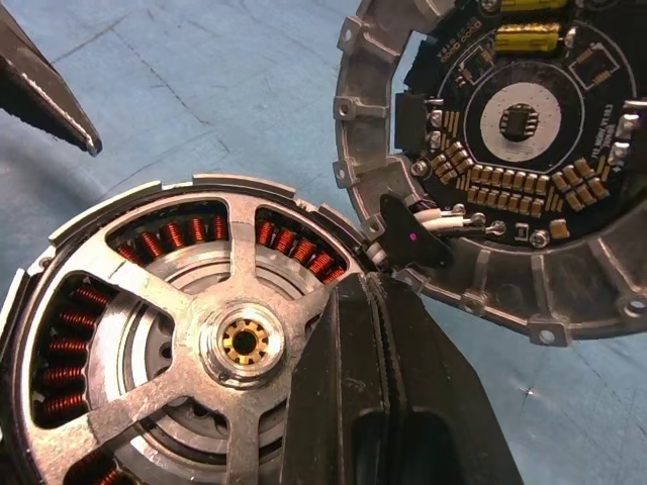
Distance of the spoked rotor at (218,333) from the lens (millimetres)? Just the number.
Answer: 87
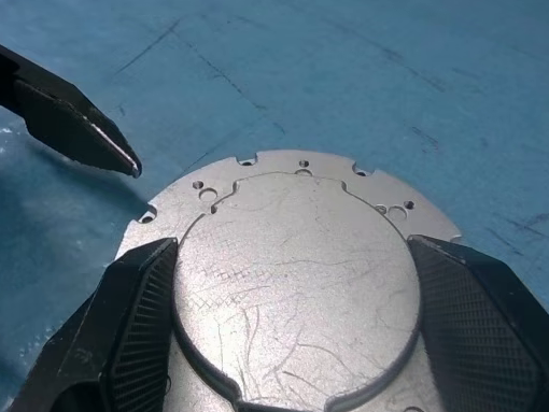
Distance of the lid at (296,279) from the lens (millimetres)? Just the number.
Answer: 96
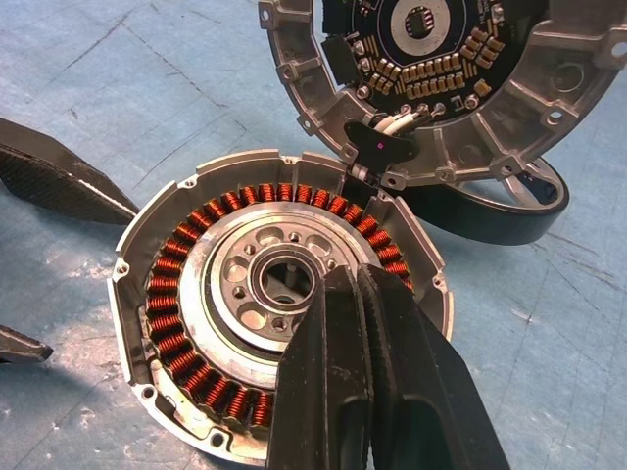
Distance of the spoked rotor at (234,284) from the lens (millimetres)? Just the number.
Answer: 108
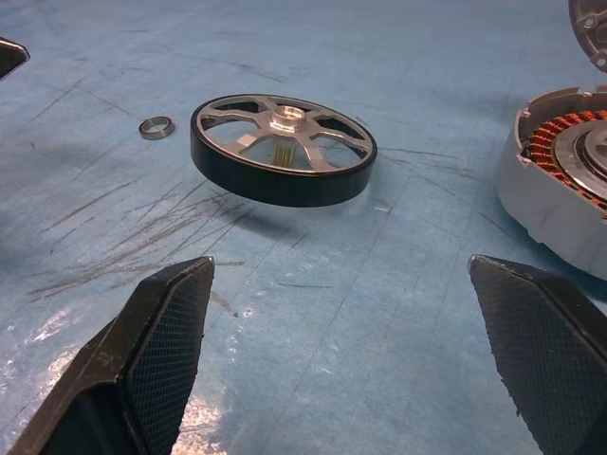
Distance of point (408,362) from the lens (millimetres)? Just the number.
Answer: 121
